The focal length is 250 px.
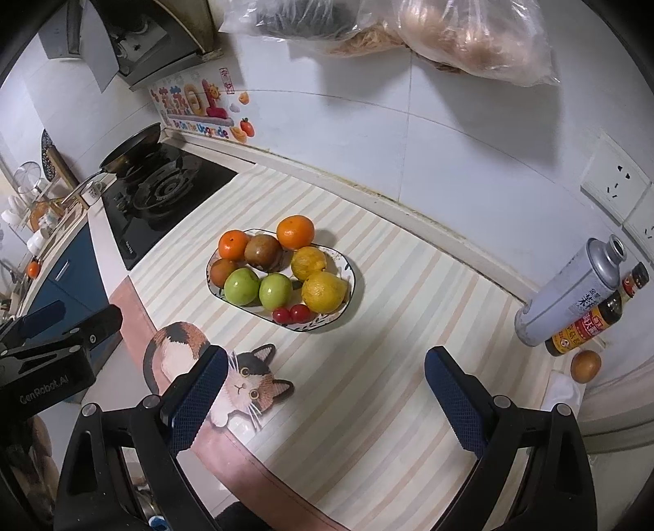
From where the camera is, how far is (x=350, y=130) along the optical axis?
0.392m

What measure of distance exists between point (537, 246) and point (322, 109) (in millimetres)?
434

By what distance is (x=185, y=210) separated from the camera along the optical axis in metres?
0.577

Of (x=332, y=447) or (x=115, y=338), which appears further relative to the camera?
(x=115, y=338)

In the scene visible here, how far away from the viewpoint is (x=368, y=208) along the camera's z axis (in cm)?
50.5

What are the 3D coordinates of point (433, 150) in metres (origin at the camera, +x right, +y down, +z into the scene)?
(0.162, -0.190, 0.319)

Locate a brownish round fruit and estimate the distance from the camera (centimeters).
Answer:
(263,252), 40.2 centimeters

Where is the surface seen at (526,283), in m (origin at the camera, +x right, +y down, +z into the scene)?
(0.357, 0.009, 0.343)

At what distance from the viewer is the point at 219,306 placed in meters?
0.426

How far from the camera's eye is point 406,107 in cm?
28.9

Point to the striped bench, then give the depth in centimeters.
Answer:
(368, 409), 31.9 centimeters

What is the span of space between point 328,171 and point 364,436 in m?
0.504

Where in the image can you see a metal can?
[572,290]

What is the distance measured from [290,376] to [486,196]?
401 mm

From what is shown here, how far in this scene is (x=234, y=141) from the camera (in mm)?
661

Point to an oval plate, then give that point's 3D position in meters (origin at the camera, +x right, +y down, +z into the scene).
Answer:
(346, 303), at (0.032, 0.038, 0.377)

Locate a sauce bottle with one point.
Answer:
[595, 322]

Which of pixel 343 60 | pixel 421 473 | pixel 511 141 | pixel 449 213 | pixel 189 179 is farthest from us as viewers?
pixel 189 179

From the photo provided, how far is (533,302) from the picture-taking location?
304mm

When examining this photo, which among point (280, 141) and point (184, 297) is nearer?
point (184, 297)

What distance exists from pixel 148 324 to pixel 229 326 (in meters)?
0.201

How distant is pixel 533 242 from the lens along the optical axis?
0.293 metres
